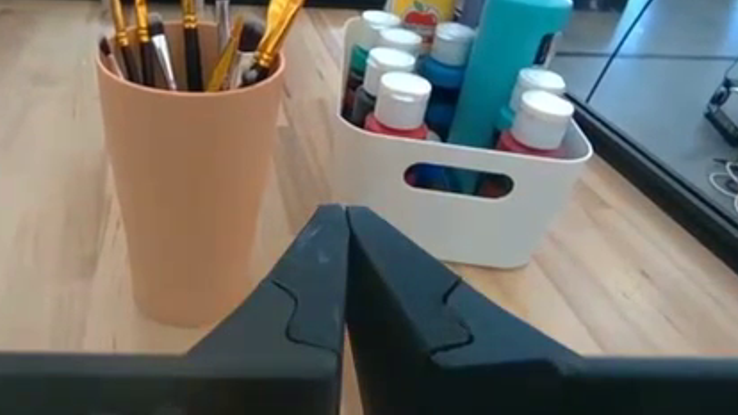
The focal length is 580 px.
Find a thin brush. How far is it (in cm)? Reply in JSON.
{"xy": [155, 32], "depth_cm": 25.0}
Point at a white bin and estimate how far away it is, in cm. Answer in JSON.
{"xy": [476, 230], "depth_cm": 32.2}
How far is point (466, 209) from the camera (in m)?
0.314
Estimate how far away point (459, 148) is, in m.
0.295
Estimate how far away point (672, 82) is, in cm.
305.5
